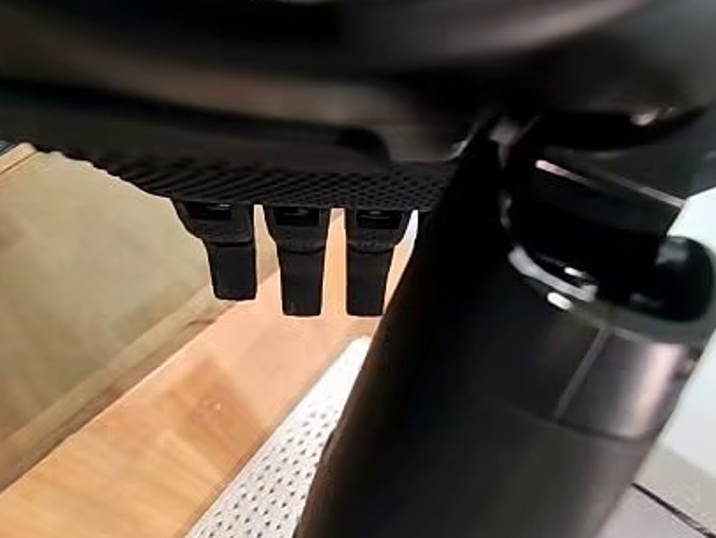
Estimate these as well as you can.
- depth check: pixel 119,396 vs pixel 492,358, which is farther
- Pixel 119,396
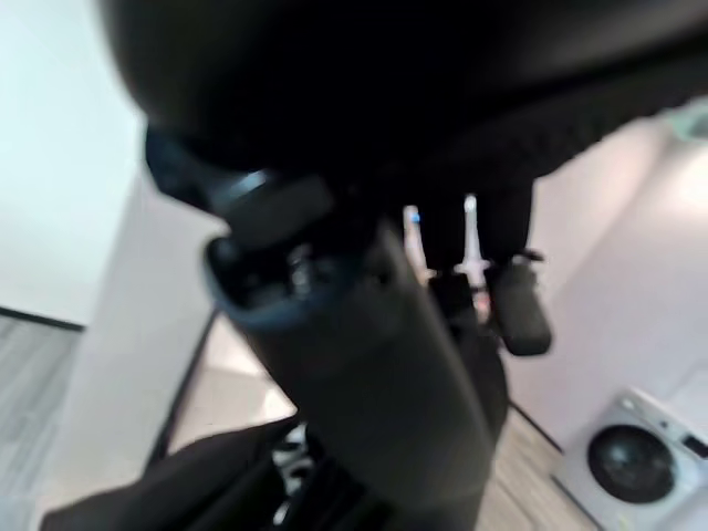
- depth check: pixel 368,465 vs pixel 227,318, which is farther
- Pixel 368,465
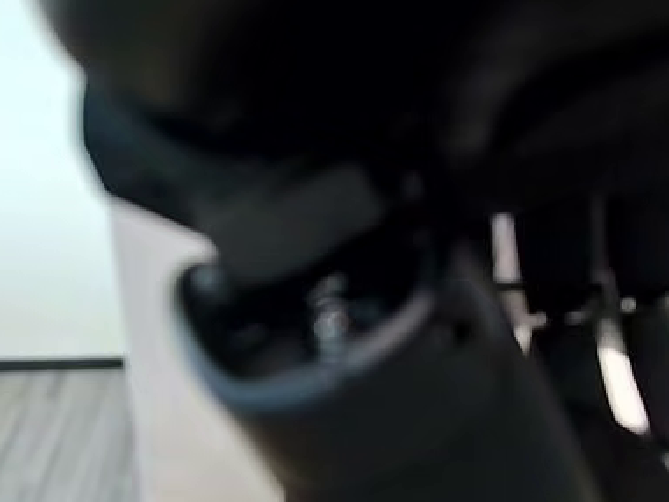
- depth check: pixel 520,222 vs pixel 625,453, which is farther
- Pixel 520,222
